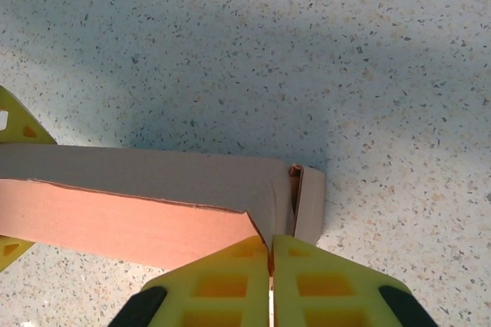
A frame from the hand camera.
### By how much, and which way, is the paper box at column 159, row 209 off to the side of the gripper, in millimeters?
36 mm to the left, roughly.

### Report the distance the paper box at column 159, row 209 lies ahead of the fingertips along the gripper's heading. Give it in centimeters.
Approximately 1.4 cm.

